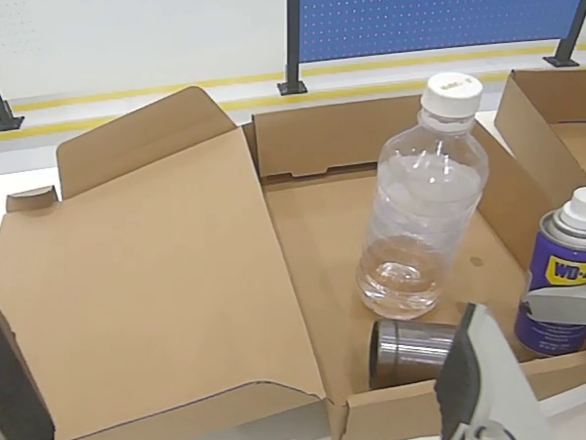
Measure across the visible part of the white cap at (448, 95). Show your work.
Real size ~ 2.9 cm
Edge pixels: (424, 91), (480, 100)
Apparent size = sqrt((480 - 424)**2 + (100 - 91)**2) = 57 px
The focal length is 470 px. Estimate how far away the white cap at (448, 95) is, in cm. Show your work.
Depth = focal length * real size / apparent size = 470 * 2.9 / 57 = 23.9 cm
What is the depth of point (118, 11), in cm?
203.5
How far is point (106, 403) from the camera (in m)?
0.307
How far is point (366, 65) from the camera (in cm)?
233.0
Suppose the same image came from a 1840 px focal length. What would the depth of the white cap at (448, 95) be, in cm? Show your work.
Depth = focal length * real size / apparent size = 1840 * 2.9 / 57 = 93.6 cm
